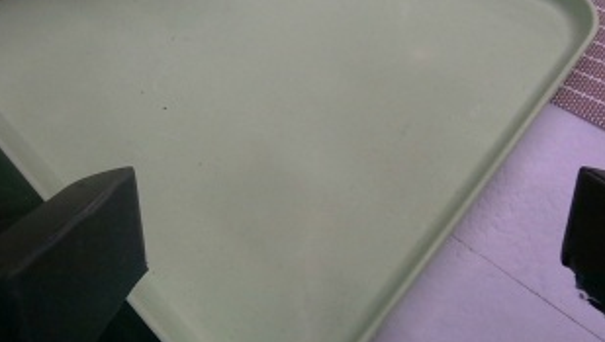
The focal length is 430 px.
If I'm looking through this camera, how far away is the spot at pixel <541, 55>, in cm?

21.7 cm

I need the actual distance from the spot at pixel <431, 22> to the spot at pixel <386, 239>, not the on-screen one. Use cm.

13.2 cm

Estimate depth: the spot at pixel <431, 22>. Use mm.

238 mm

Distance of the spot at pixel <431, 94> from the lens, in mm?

216 mm

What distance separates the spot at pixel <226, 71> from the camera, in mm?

242 mm

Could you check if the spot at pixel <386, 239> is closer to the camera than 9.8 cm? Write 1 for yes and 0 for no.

0

